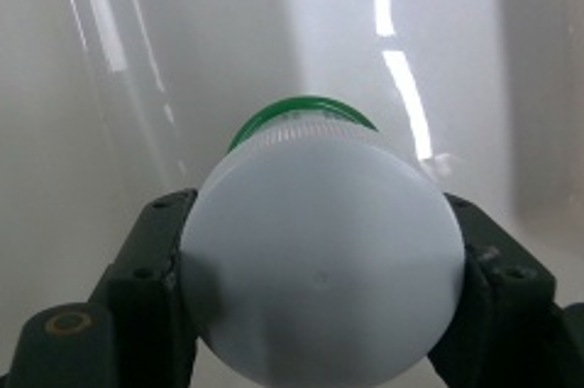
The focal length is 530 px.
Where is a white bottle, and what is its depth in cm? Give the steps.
Pixel: (323, 267)
Edges: (214, 172), (423, 356)
Apparent span = sqrt((423 - 214)^2 + (356 - 172)^2) = 278 px
Actual span ≈ 4.4 cm
Depth = focal length * actual span / apparent span = 530 * 4.4 / 278 = 8.4 cm
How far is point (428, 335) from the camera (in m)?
0.083
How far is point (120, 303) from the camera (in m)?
0.075
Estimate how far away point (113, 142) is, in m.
0.174
